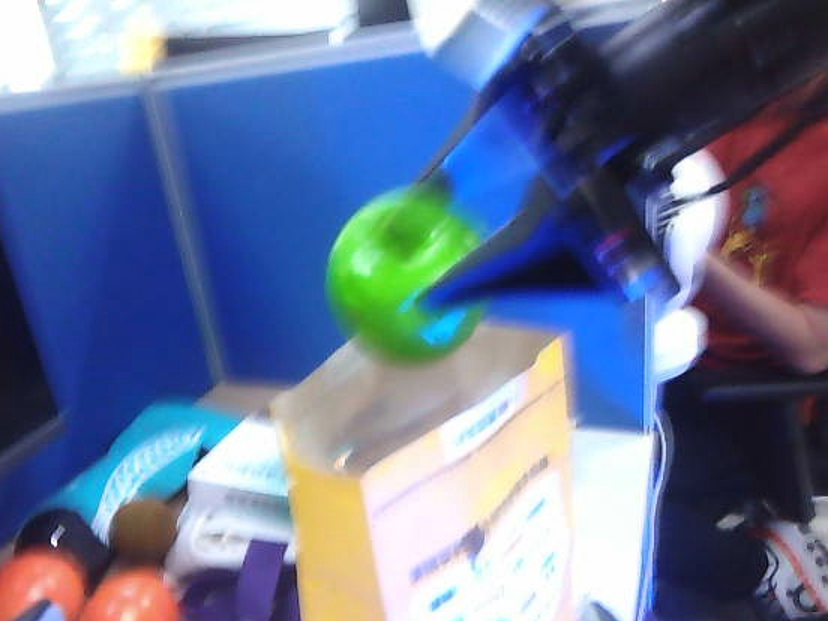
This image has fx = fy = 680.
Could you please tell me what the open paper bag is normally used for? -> Holding and carrying items
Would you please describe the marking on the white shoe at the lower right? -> The shoe has orange-red stripes on its side.
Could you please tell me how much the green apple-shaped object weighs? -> I'm sorry, but I can't tell its weight from the photo.
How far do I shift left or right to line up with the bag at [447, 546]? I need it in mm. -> Right by 37 mm.
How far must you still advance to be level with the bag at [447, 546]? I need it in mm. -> 169 mm.
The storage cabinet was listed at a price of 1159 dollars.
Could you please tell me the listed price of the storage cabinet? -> The storage cabinet was listed at 1159 dollars.
